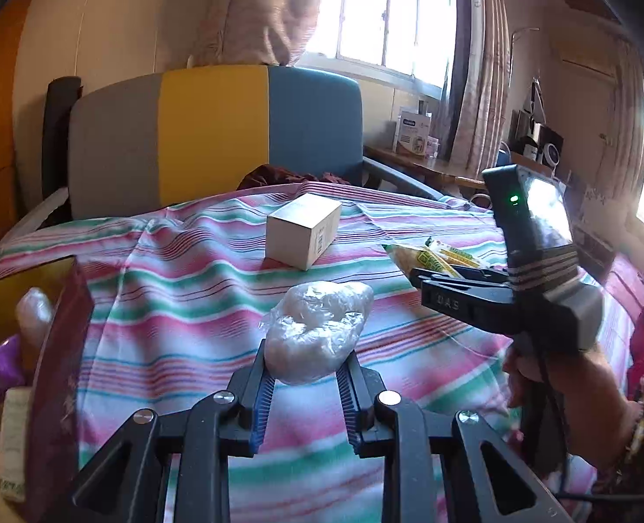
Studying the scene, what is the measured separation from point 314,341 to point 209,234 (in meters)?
0.235

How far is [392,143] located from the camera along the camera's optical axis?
1349 mm

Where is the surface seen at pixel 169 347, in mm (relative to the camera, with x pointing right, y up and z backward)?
(-109, -61, -162)

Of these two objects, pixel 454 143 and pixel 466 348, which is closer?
pixel 466 348

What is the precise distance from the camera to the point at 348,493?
99 millimetres

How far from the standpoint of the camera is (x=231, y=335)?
0.182m

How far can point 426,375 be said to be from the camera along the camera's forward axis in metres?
0.179

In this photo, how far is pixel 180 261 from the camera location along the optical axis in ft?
0.846

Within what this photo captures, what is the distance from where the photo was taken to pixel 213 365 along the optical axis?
0.156 meters

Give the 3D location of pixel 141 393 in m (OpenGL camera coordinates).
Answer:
(-0.118, -0.086, -0.131)

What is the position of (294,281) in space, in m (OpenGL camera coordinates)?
(-0.026, -0.019, -0.261)

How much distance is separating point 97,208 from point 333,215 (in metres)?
0.869

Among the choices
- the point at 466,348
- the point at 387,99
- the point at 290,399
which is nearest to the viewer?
the point at 290,399

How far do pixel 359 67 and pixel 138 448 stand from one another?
154.1 cm

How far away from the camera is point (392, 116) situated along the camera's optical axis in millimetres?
1293

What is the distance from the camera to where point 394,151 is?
1.186 m

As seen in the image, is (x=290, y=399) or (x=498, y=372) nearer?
(x=290, y=399)

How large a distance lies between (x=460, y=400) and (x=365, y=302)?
11.9 centimetres

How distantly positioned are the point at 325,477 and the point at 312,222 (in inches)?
8.75

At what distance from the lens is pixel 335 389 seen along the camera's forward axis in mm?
160

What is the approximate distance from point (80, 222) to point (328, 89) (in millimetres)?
911

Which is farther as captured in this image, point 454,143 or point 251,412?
point 454,143

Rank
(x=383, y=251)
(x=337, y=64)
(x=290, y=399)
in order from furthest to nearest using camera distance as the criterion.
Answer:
1. (x=337, y=64)
2. (x=383, y=251)
3. (x=290, y=399)
